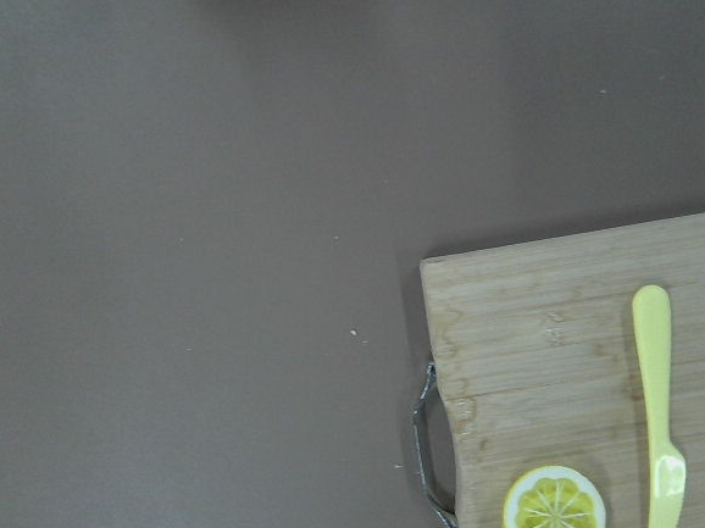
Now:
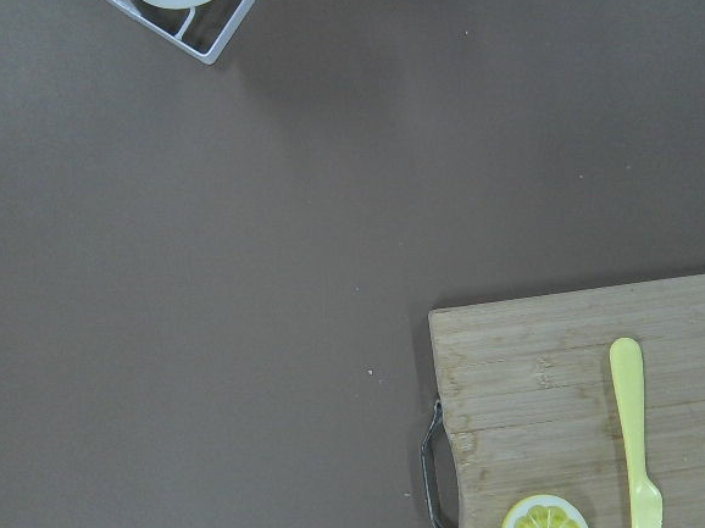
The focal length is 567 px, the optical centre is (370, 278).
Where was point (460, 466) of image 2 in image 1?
[457, 436]
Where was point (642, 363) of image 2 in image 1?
[669, 314]
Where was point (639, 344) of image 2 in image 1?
[667, 292]
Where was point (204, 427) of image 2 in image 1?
[164, 399]
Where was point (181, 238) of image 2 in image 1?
[119, 180]
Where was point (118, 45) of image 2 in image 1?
out of view
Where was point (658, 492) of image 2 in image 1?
[681, 458]
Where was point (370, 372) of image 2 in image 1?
[353, 333]
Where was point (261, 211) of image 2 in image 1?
[214, 144]
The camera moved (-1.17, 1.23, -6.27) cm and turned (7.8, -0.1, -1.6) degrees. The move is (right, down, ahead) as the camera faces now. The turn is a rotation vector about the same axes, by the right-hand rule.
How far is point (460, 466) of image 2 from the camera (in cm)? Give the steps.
Same point in image 1: (457, 436)
Lens distortion: small
With the camera's turn undone = (457, 436) rotated by (-7.8, 0.1, 1.6) degrees = (457, 526)
Shift in y = 526 - 466 = 60 px
Pixels from centre = 526 - 278 = 248 px
Depth = (focal length * move down - pixels from centre * move ahead) / shift = (567 * 1.23 - 248 * (-6.27)) / 60 = (697.41 - (-1554.96)) / 60 = 2252.37 / 60 = 37.5 cm
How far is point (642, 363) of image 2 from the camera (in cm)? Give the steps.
Same point in image 1: (669, 314)
Lens distortion: small
With the camera's turn undone = (669, 314) rotated by (-7.8, 0.1, 1.6) degrees = (674, 401)
Shift in y = 401 - 363 = 38 px
Pixels from centre = 401 - 278 = 123 px
Depth = (focal length * move down - pixels from centre * move ahead) / shift = (567 * 1.23 - 123 * (-6.27)) / 38 = (697.41 - (-771.21)) / 38 = 1468.62 / 38 = 38.6 cm
